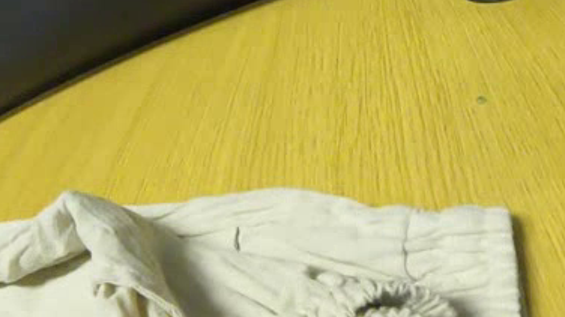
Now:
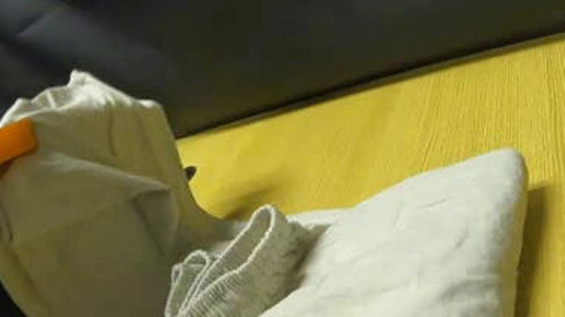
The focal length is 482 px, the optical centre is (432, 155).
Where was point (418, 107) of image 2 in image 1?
[51, 121]
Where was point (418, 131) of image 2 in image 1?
[40, 147]
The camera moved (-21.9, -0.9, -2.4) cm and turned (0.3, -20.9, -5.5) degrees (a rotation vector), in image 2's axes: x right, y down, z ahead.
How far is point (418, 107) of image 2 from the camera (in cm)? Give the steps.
Same point in image 1: (51, 121)
Lens distortion: too large to triangulate
Estimated depth ≈ 54.3 cm
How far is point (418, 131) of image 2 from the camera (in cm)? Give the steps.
Same point in image 1: (40, 147)
Lens distortion: too large to triangulate
Estimated depth ≈ 50.4 cm
